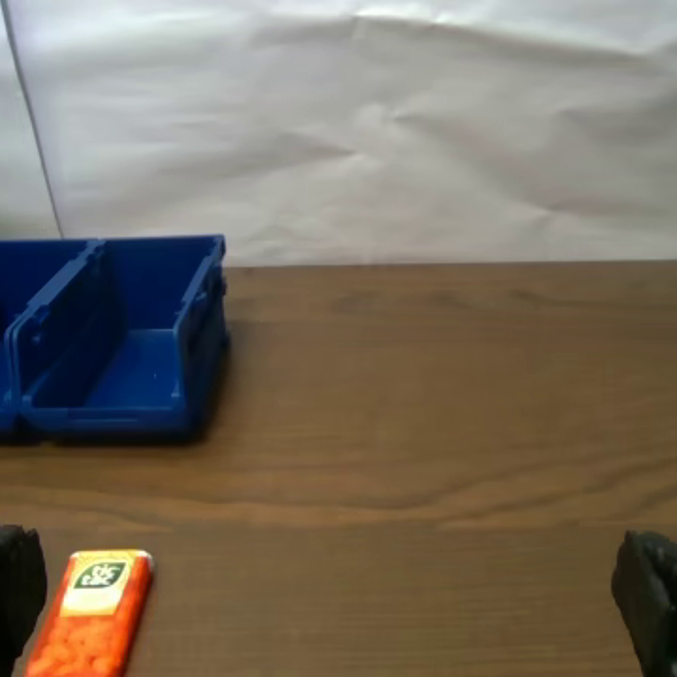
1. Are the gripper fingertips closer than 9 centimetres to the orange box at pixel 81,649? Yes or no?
no
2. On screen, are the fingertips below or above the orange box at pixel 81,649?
above
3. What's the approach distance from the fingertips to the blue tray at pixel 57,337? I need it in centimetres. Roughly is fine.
26 centimetres
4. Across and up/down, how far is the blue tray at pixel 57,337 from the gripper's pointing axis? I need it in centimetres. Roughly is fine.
left 18 centimetres, down 10 centimetres
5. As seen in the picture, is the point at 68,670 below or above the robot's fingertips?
below
